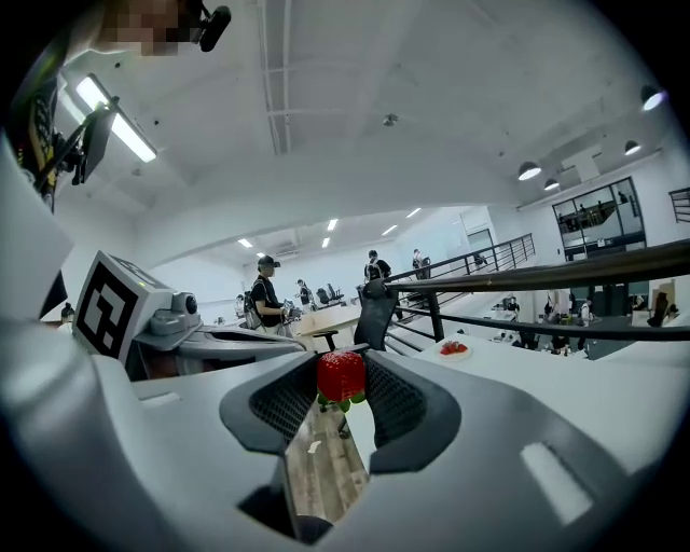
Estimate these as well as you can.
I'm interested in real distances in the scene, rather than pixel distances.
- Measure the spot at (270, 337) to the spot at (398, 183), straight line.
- ~3.30 meters
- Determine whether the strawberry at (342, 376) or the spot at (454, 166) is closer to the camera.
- The strawberry at (342, 376)
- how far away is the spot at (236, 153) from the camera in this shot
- ~1.94 meters
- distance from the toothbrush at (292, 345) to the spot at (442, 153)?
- No toothbrush in this image
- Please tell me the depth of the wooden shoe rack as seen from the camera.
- No wooden shoe rack in view
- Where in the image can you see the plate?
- (453, 350)
